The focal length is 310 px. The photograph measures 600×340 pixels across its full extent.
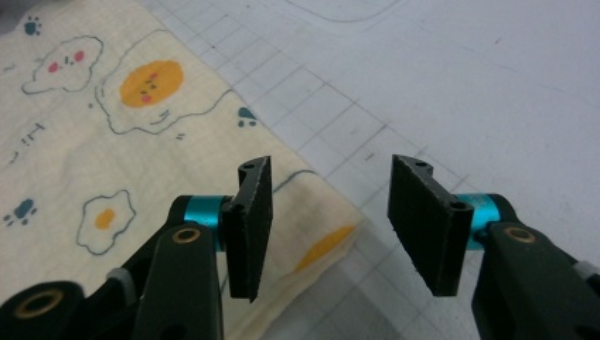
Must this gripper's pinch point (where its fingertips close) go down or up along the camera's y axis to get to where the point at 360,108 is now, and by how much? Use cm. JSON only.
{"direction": "up", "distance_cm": 3.5}

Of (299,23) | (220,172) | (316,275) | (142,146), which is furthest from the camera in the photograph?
(299,23)

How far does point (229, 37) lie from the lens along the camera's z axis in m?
0.19

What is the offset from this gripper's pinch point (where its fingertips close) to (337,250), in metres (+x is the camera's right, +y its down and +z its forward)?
(0.005, 0.023, 0.001)

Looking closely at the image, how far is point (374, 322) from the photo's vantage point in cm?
10.0

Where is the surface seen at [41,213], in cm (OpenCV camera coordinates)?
(-12.8, 2.2, 15.2)

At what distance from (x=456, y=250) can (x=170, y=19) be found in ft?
0.75

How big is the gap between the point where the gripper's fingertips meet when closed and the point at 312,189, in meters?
0.01

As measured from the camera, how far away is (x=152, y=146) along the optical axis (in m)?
0.16

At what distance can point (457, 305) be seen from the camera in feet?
0.32

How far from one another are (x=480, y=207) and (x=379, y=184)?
0.166 feet

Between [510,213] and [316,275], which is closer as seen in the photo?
[510,213]

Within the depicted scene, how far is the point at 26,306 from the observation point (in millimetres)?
50

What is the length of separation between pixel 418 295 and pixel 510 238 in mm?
47

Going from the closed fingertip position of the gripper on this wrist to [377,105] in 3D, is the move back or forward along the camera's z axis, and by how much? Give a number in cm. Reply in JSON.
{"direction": "forward", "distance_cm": 3.0}

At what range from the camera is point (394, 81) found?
0.15 m

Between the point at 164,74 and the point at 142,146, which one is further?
the point at 164,74

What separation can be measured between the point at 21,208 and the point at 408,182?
18.6 cm

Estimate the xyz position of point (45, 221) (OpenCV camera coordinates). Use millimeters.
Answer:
(-123, 25, 148)

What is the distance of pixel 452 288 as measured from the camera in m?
0.07

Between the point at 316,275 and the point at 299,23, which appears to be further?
the point at 299,23

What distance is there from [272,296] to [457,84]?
0.396 feet

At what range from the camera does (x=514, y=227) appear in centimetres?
6.7

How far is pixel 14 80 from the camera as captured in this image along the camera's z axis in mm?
217

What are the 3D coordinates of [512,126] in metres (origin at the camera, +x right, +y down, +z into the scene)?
(0.086, -0.017, 0.123)

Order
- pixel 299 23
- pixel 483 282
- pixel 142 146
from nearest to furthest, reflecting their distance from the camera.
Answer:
pixel 483 282, pixel 142 146, pixel 299 23

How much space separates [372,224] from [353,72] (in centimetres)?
8.0
